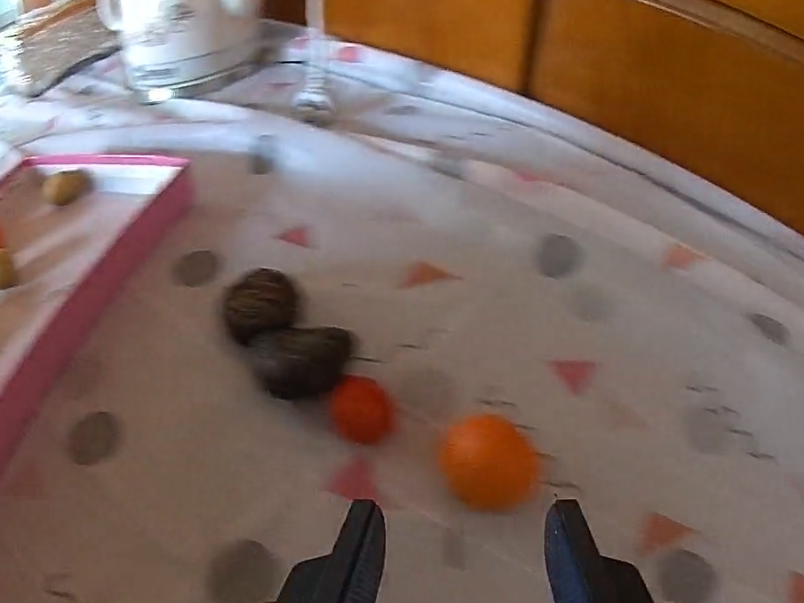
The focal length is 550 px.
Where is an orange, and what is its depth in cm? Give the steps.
Pixel: (487, 460)
Edges: (456, 423), (518, 502)
Apparent size = √((518 − 456)² + (502 − 423)²) = 100 px
True size ≈ 4.1 cm
Distance = focal length × true size / apparent size = 550 × 4.1 / 100 = 22.6 cm
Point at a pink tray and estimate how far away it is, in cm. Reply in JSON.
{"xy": [28, 347], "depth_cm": 20.5}
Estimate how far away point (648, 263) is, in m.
0.319
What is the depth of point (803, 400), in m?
0.276
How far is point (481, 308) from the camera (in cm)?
30.7
